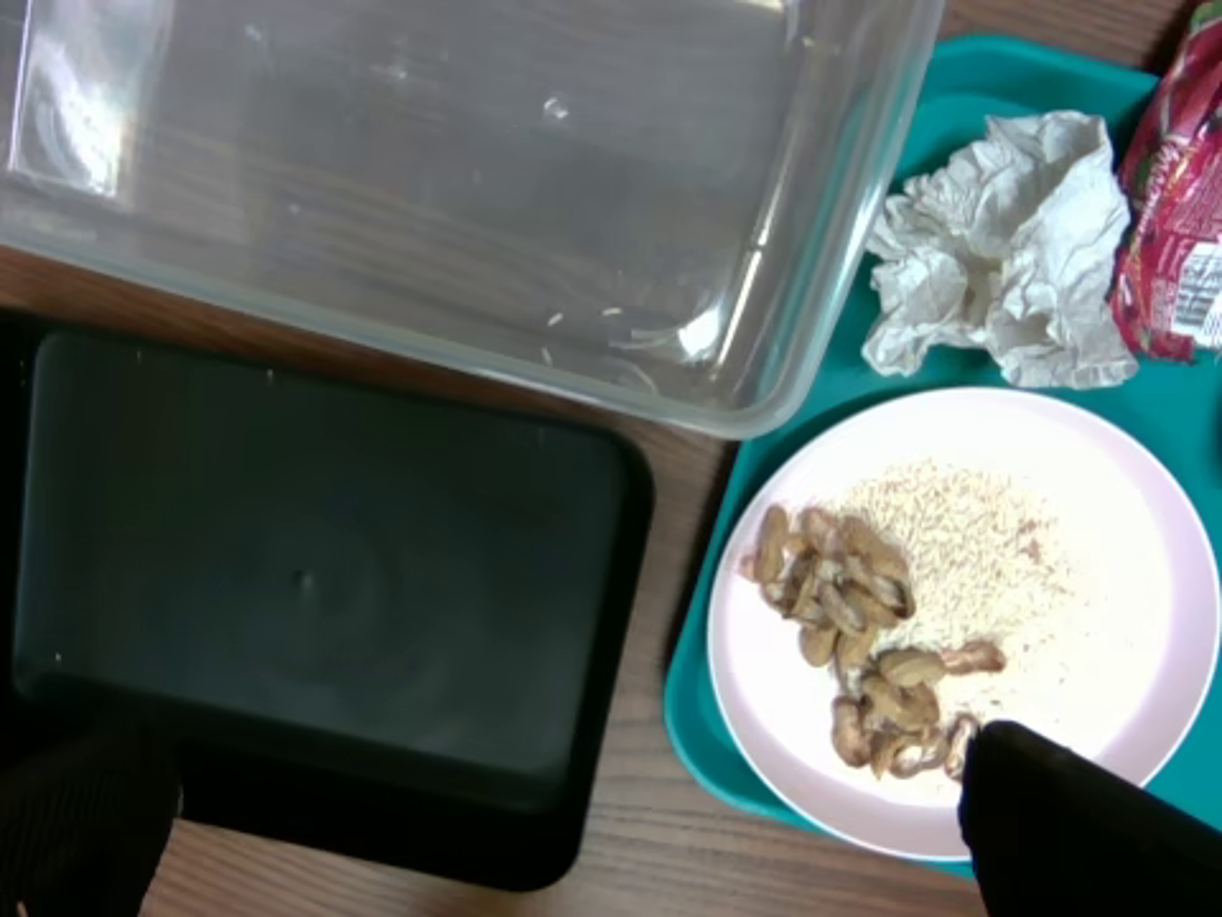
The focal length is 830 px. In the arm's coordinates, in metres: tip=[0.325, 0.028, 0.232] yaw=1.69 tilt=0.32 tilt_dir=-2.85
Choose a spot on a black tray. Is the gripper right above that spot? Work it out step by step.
Black tray: at (283, 561)
Where the gripper would land: (604, 465)
Error right in the picture ≈ -0.133 m
Error up in the picture ≈ -0.043 m
Picture right, in the arm's axes = (cos(yaw), sin(yaw)) = (cos(1.69), sin(1.69)) = (-0.119, 0.993)
Picture up, in the arm's axes = (-sin(yaw), cos(yaw)) = (-0.993, -0.119)
Move = error right · picture right + error up · picture up = -0.133 · (-0.119, 0.993) + (-0.043) · (-0.993, -0.119) = (0.059, -0.127) m
New position = tip + move = (0.325, 0.028) + (0.059, -0.127) = (0.384, -0.099) m
Length of the move = √(0.059² + (-0.127)²) = 0.140 m
Lined up (within 0.02 m)? 0.140 ≥ 0.02, so no
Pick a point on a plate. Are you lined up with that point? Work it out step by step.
Plate: at (1014, 434)
Where the gripper would land: (604, 465)
Error right in the picture ≈ 0.152 m
Error up in the picture ≈ 0.017 m
Picture right, in the arm's axes = (cos(yaw), sin(yaw)) = (cos(1.69), sin(1.69)) = (-0.119, 0.993)
Picture up, in the arm's axes = (-sin(yaw), cos(yaw)) = (-0.993, -0.119)
Move = error right · picture right + error up · picture up = 0.152 · (-0.119, 0.993) + 0.017 · (-0.993, -0.119) = (-0.035, 0.149) m
New position = tip + move = (0.325, 0.028) + (-0.035, 0.149) = (0.290, 0.177) m
Length of the move = √((-0.035)² + 0.149²) = 0.153 m
Lined up (within 0.02 m)? 0.153 ≥ 0.02, so no
